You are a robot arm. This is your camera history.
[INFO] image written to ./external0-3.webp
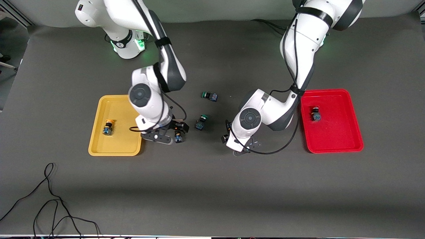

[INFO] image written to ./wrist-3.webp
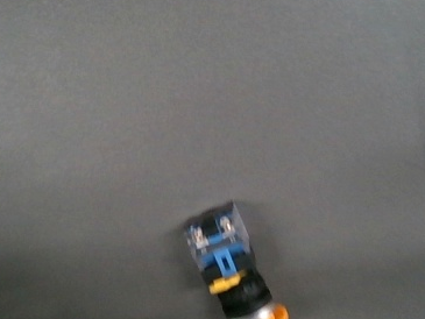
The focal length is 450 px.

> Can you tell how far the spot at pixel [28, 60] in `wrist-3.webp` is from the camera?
0.270 metres
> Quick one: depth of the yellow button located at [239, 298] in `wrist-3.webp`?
0.246 metres
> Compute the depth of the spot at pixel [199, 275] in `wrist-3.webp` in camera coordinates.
0.279 metres
